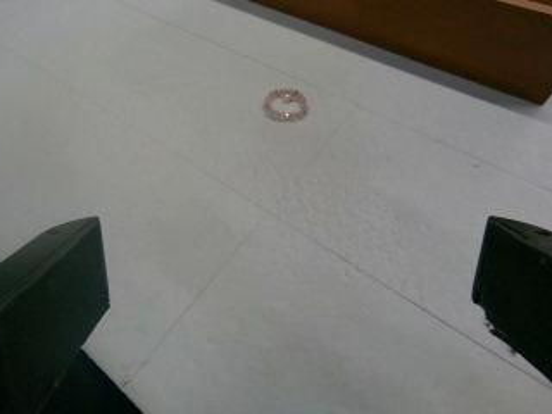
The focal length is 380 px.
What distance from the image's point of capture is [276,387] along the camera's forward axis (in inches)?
6.34

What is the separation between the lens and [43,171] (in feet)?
0.738

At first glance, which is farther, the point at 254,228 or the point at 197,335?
the point at 254,228

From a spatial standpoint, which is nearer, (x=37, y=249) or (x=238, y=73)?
(x=37, y=249)

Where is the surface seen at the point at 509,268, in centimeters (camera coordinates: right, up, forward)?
(5.0, -1.3, 8.4)

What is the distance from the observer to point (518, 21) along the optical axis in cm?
20.0

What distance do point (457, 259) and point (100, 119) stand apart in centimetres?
22.9

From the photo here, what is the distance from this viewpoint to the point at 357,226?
19.6 centimetres

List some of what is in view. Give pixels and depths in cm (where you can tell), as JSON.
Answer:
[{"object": "box", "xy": [459, 33], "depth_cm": 22.2}, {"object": "ring", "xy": [285, 104]}]

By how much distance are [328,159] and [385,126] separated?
0.041m

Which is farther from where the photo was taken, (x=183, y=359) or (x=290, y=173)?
(x=290, y=173)

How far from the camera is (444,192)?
0.203 meters

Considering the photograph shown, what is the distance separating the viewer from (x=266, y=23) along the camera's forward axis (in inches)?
11.10

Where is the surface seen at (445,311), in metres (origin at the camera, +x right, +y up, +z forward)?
(0.077, -0.047, 0.174)

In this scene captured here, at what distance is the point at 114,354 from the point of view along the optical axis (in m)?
0.170

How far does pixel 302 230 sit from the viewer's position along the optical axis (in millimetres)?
196

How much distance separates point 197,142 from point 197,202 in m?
0.043

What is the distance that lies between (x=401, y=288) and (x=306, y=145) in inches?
3.77
